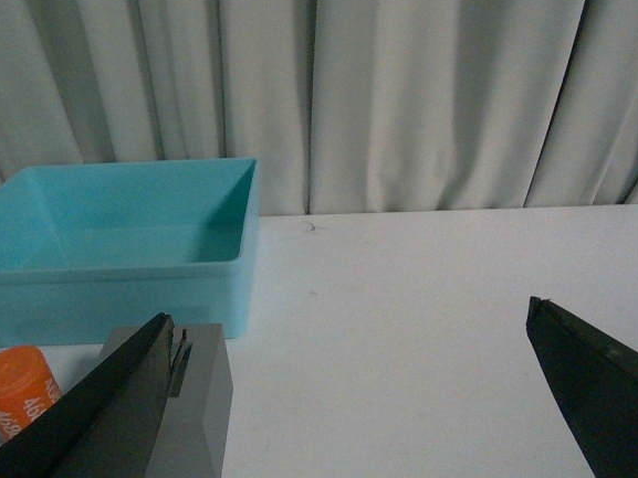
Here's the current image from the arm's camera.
To set a sponge in the same half of the image as the orange cylinder near (16,389), should the robot put it in the right or left half?
[A] right
[B] left
B
Gripper's trailing side when heading for the orange cylinder near (16,389), camera view: right or left?
[A] left
[B] right
B
If this photo were printed on thin paper and viewed from the printed side, on which side would the rectangular-recess cube near (200,405) be: right or left?
[A] left
[B] right
A
